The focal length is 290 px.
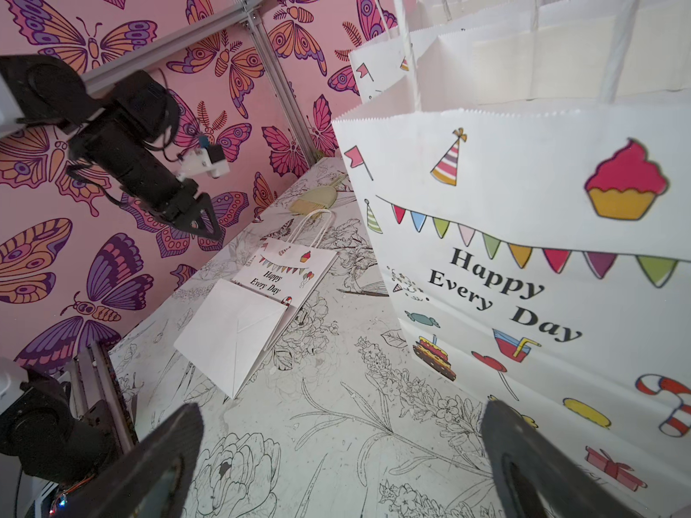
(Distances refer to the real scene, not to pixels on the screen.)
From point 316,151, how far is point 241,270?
18.87 inches

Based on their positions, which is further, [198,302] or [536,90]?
[198,302]

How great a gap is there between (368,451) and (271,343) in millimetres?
213

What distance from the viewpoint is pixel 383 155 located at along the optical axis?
0.564 ft

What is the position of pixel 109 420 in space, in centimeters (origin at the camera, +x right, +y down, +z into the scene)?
(-36.5, 23.2, 44.5)

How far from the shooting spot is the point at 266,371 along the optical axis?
16.35 inches

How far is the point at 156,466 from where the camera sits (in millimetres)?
74

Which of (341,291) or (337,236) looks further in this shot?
(337,236)

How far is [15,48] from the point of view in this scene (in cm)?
48.0

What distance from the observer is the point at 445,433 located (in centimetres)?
28.8

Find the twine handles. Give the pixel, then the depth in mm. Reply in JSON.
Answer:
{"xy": [314, 225], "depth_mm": 640}

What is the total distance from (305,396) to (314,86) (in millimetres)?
713

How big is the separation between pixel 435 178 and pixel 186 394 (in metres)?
0.467

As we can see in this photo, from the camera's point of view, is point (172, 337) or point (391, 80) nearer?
point (391, 80)

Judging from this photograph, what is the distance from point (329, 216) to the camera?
64.2cm

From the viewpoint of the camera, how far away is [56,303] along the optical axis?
58.6 cm

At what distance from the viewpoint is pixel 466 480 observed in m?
0.258

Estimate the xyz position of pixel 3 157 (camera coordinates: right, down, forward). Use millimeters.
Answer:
(-598, -166, 493)
